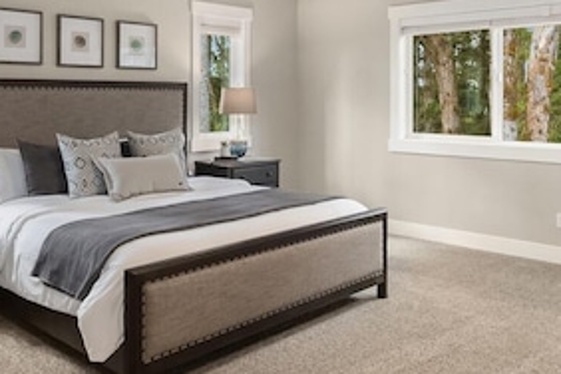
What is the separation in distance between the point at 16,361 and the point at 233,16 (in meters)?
3.73

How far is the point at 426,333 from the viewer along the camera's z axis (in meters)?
3.69

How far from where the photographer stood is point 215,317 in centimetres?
316

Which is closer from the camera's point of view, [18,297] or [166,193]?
[18,297]

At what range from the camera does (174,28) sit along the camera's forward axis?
18.0ft

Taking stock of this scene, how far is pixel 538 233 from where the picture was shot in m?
5.27

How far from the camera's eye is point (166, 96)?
540 centimetres

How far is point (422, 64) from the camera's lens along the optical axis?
235 inches

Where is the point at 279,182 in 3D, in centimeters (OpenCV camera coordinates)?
(-2, -6, 629)

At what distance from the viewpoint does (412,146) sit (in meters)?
5.93

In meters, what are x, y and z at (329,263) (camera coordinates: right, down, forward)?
(0.28, 0.43, 3.84)

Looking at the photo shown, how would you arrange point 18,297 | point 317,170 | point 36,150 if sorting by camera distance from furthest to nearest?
point 317,170
point 36,150
point 18,297

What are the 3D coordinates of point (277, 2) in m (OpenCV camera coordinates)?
(-0.03, -1.84, 6.38)

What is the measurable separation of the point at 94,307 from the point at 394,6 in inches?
163

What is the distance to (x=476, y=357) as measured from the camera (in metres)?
3.37

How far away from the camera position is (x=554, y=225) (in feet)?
17.0

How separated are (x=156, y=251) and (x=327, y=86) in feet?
12.6

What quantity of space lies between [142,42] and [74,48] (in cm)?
62

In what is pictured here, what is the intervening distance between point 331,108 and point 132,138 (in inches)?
92.2

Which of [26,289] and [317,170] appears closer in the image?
[26,289]

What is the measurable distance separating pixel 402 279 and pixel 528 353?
4.42ft

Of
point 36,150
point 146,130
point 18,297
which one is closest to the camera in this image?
point 18,297

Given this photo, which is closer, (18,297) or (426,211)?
(18,297)
